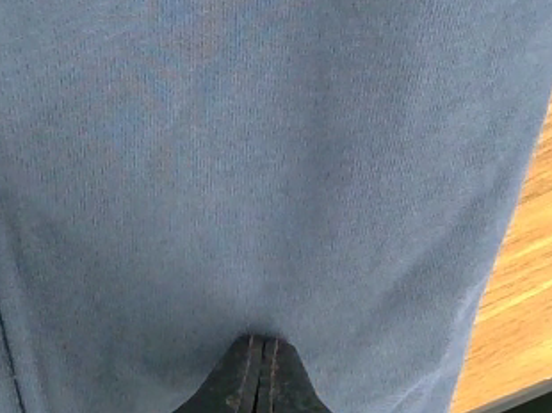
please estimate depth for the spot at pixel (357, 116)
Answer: 11.6 cm
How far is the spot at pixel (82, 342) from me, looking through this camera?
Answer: 13.2 cm
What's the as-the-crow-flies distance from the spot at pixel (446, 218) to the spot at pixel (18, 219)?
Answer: 7.6 cm
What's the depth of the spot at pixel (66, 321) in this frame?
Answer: 12.8 cm
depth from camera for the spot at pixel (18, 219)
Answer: 11.5 cm
